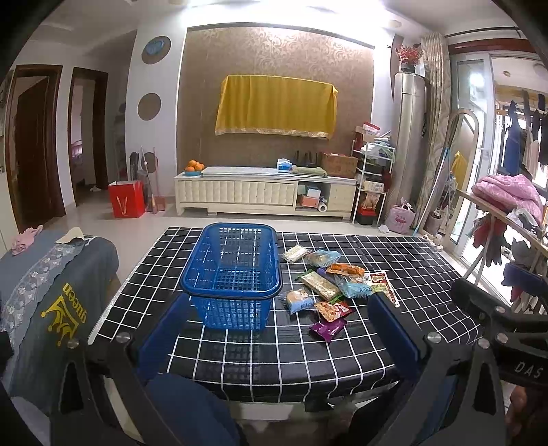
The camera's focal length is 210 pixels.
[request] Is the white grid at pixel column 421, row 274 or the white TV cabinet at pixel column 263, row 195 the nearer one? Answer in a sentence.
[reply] In the depth comparison of the white grid at pixel column 421, row 274 and the white TV cabinet at pixel column 263, row 195, the closer one is the white grid.
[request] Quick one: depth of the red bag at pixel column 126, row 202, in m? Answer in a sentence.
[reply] Measured from the camera, the red bag at pixel column 126, row 202 is 1.692 meters away.
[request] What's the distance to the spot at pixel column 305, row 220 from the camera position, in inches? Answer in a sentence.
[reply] From the lens, the spot at pixel column 305, row 220 is about 79.0 inches away.
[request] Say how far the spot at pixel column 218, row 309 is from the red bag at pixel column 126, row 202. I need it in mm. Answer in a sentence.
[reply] Measured in 3D, the distance from the spot at pixel column 218, row 309 to the red bag at pixel column 126, row 202 is 1987 millimeters.
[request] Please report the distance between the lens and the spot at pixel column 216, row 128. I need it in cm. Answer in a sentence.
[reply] The spot at pixel column 216, row 128 sits 180.9 centimeters from the camera.
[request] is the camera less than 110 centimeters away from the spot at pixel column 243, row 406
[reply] yes
